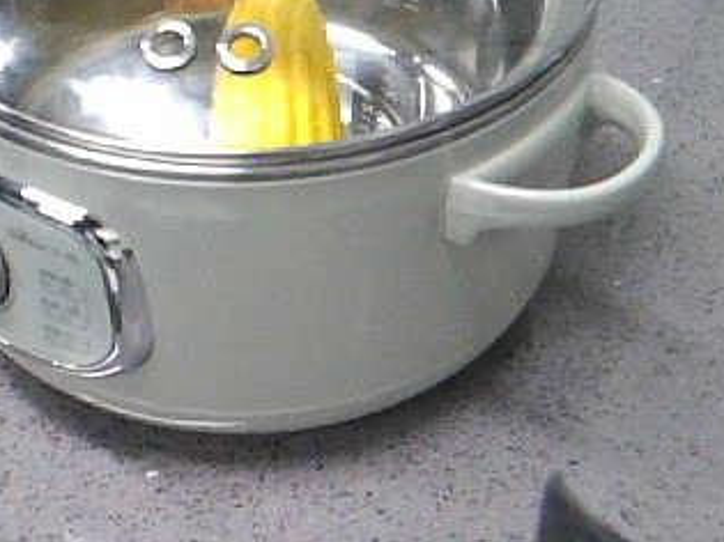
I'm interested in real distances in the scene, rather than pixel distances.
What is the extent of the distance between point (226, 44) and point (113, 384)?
0.413 ft

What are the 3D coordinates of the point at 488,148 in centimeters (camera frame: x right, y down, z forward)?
(3.5, -3.5, 33.1)

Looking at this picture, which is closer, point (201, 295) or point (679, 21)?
point (201, 295)

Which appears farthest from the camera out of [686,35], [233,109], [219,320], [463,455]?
[686,35]

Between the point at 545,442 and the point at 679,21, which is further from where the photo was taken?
the point at 679,21

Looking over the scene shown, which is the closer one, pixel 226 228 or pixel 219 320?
pixel 226 228

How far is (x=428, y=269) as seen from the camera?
347 millimetres

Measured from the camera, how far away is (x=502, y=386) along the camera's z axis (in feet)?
1.418

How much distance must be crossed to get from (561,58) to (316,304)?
101 millimetres

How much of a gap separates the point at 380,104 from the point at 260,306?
0.398 ft

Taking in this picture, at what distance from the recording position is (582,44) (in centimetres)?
35.5

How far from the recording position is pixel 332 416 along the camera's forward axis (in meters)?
0.380

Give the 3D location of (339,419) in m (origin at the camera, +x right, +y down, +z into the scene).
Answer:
(-0.008, 0.050, 0.383)

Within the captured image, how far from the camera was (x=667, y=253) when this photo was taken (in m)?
0.490

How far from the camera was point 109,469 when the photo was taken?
392mm

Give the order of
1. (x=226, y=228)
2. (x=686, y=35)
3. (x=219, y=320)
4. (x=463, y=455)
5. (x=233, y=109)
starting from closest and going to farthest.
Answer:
(x=226, y=228) < (x=219, y=320) < (x=233, y=109) < (x=463, y=455) < (x=686, y=35)

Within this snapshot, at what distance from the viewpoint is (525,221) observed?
326 millimetres

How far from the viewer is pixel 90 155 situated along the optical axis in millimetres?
304

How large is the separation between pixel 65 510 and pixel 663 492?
0.671 ft

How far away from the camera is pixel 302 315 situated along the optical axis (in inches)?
13.41

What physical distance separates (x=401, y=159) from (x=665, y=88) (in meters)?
0.297

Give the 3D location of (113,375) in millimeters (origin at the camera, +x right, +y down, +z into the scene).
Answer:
(-78, 33, 352)

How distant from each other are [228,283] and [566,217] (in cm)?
9.6
